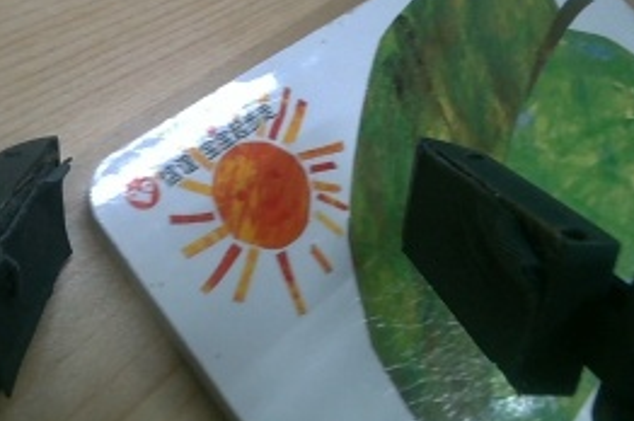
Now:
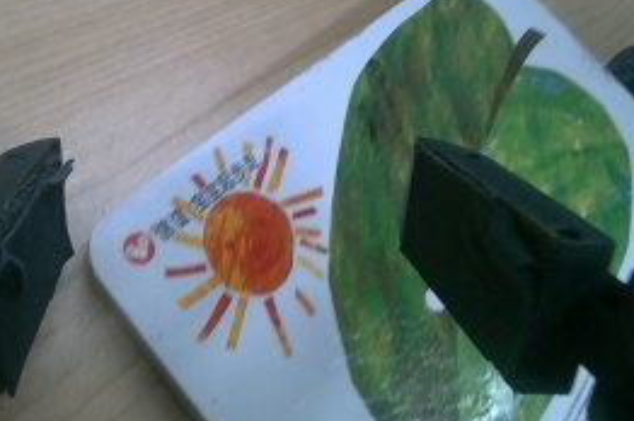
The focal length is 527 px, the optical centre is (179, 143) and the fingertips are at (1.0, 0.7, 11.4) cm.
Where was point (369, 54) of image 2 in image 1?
[397, 10]
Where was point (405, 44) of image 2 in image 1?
[436, 2]
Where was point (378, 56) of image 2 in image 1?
[407, 13]
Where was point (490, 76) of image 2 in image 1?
[530, 38]
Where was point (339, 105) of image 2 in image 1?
[364, 59]
